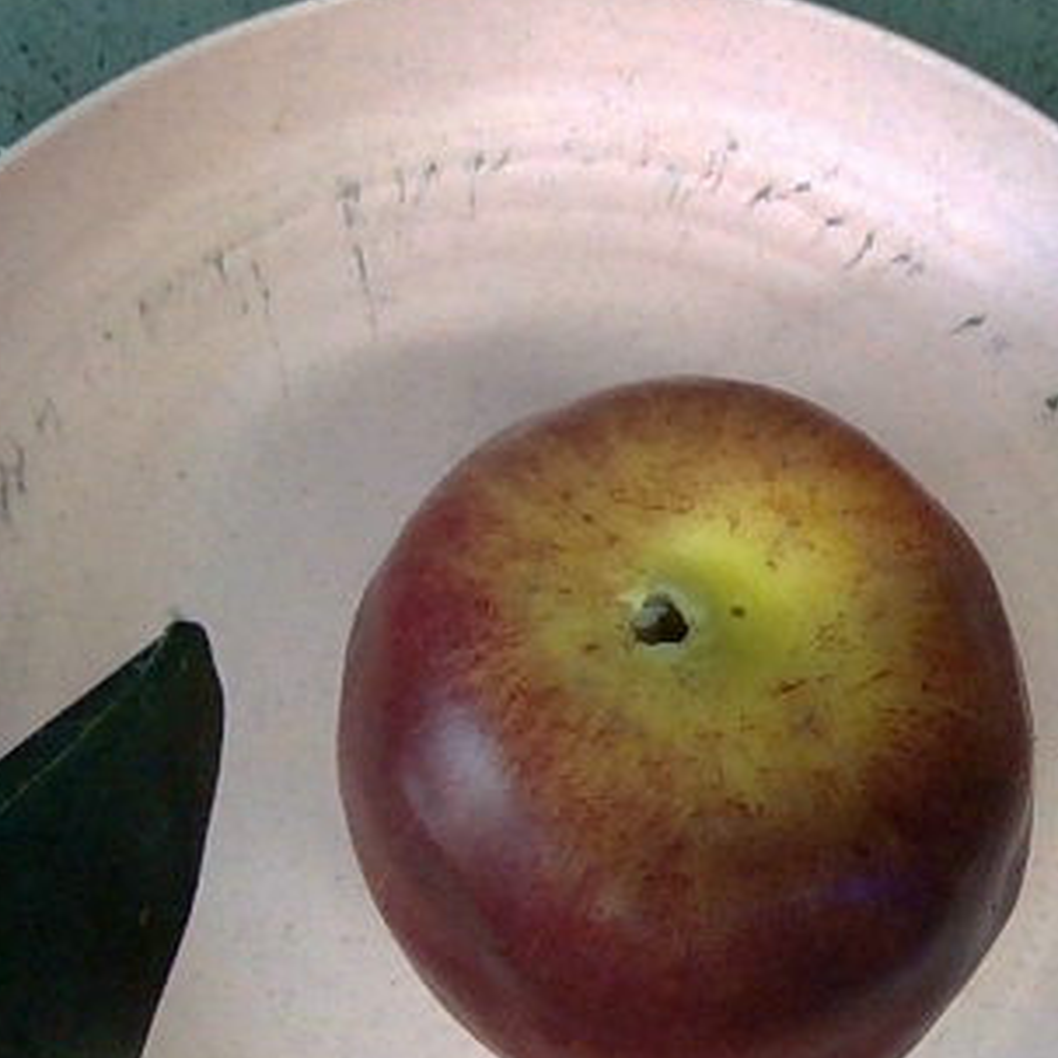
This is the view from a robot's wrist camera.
What's the minimum gripper opening that fits around the apple?
(A) 7 cm (B) 13 cm (C) 24 cm (D) 43 cm
(A)
i need the depth for the apple
(A) 13 cm (B) 6 cm (C) 59 cm (D) 27 cm
(A)
